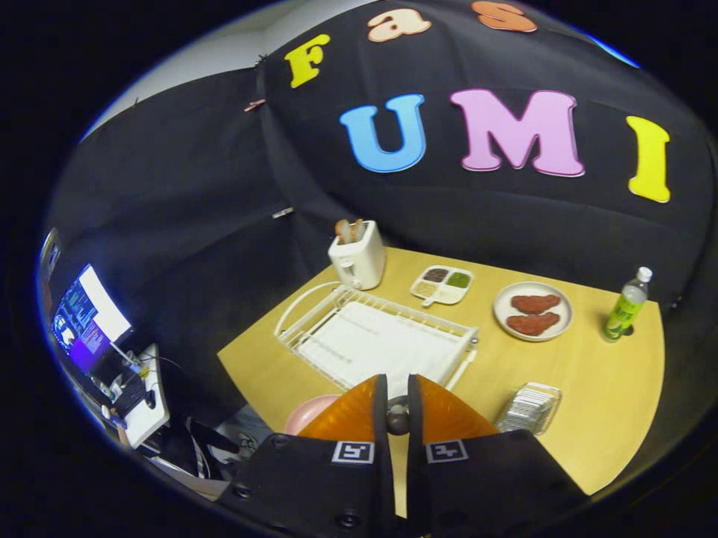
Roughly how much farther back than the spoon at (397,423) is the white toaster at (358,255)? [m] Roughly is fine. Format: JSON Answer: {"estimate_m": 0.59}
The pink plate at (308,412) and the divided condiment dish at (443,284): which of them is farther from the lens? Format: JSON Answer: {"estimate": "divided condiment dish"}
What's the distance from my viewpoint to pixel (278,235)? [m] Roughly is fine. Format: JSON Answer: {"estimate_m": 1.15}
